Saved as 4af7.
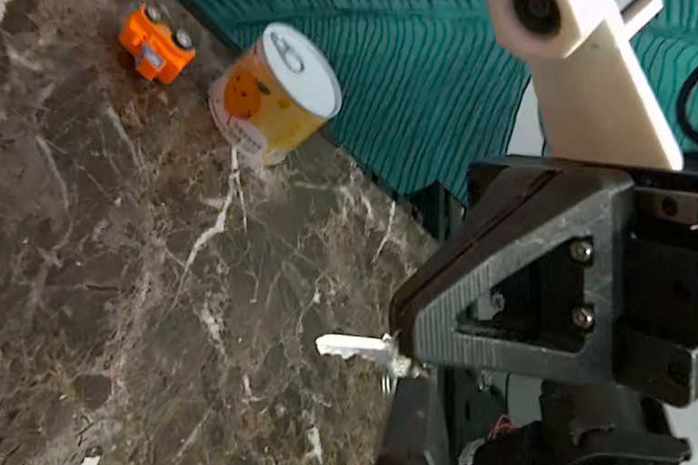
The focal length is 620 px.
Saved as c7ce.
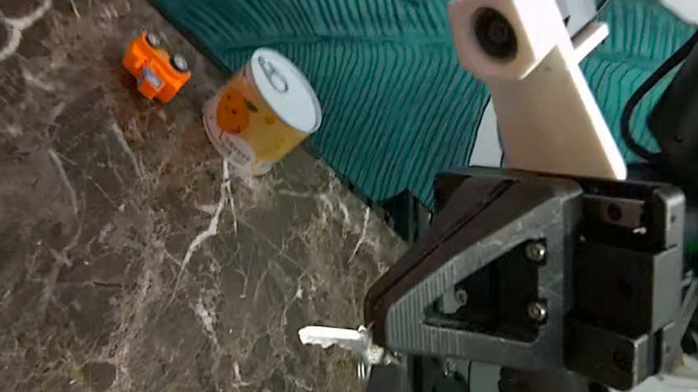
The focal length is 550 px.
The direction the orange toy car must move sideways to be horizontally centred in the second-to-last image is right.
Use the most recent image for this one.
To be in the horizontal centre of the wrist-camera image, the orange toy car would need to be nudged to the right.
